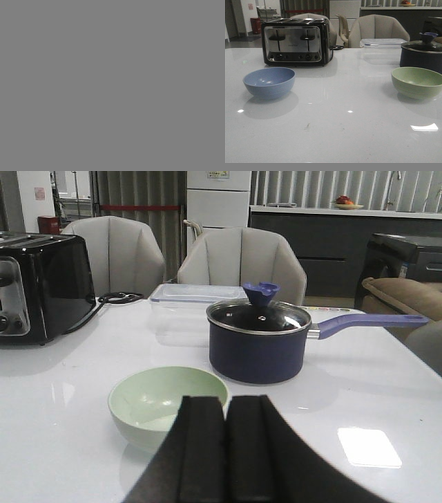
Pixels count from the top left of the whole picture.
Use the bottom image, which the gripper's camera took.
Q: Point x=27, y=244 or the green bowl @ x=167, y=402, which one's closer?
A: Looks like the green bowl @ x=167, y=402.
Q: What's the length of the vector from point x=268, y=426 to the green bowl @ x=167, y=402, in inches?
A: Roughly 15.0 in.
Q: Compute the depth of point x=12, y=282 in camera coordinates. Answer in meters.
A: It's roughly 0.569 m from the lens.
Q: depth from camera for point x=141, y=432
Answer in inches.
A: Somewhere near 13.3 in.
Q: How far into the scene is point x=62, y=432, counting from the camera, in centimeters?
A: That's 40.9 cm.
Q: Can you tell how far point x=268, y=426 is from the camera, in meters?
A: Depth: 0.095 m.
